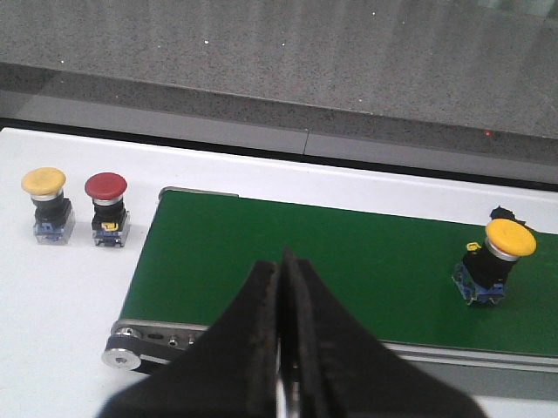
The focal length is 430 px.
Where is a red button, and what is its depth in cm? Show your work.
Position in the image: (105, 186)
Opposite edges: (85, 186), (126, 186)
Apparent size = 126 − 85 = 41 px
Actual size ≈ 3.8 cm
Distance = focal length × actual size / apparent size = 430 × 3.8 / 41 = 39.9 cm
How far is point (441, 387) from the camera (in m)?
0.06
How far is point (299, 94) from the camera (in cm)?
57.1
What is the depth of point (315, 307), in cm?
9.1
